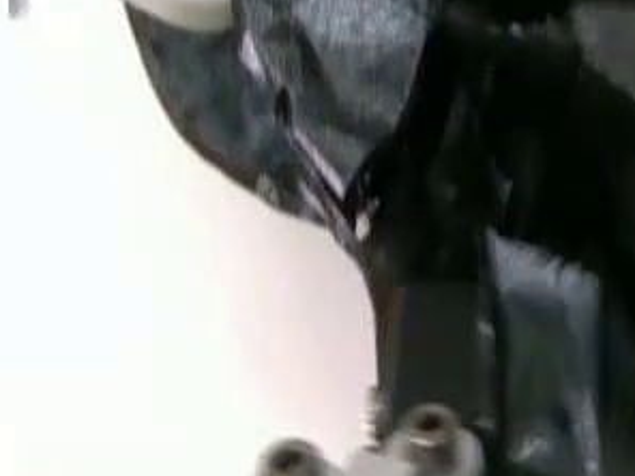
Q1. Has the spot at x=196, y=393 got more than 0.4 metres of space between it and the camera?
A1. no

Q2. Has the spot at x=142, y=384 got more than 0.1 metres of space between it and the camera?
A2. yes

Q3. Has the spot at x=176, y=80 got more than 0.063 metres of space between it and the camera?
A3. yes

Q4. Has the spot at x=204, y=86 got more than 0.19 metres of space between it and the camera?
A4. no

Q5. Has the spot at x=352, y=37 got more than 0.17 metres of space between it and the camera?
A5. no

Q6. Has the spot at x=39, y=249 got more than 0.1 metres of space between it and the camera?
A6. yes

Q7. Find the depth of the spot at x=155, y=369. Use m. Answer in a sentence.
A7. From the viewpoint of this photo, the spot at x=155, y=369 is 0.267 metres away.

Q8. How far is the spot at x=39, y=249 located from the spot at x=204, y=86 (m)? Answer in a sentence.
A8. The Euclidean distance from the spot at x=39, y=249 to the spot at x=204, y=86 measures 0.140 metres.

